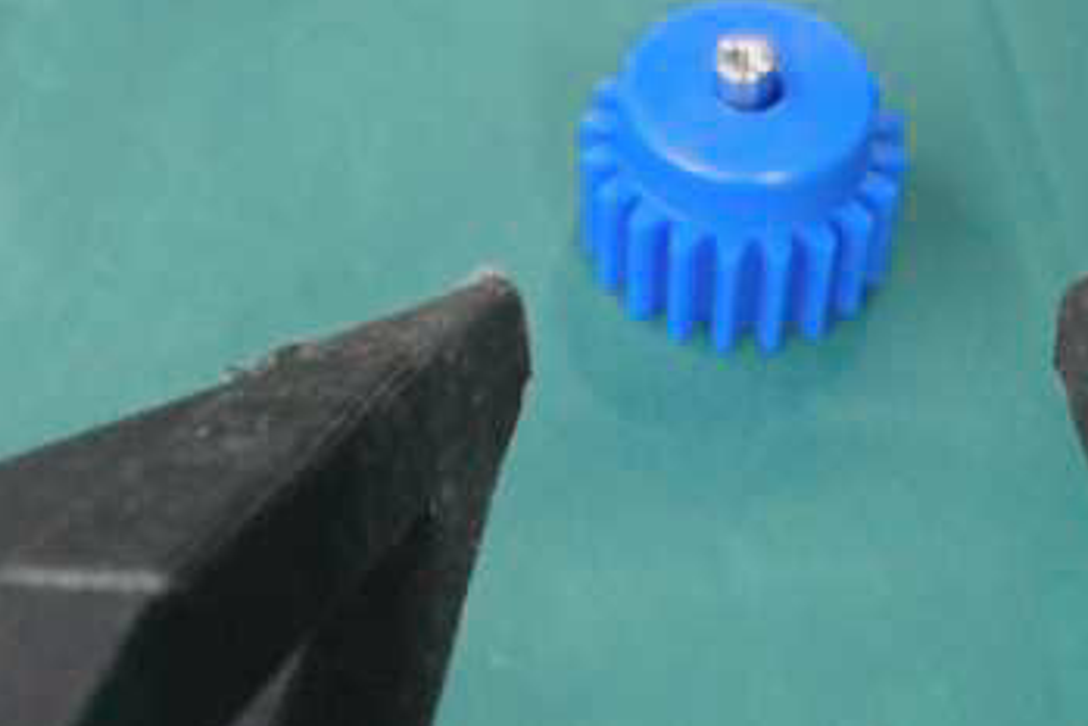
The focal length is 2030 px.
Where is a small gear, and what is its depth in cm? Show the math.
Position in the image: (743, 157)
Opposite edges: (743, 1), (743, 331)
Size in pixels = 331 - 1 = 330 px
True size: about 6.7 cm
Distance = focal length * true size / size in pixels = 2030 * 6.7 / 330 = 41.2 cm
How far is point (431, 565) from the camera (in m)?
0.133
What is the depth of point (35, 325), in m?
0.394
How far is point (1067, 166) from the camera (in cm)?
44.6
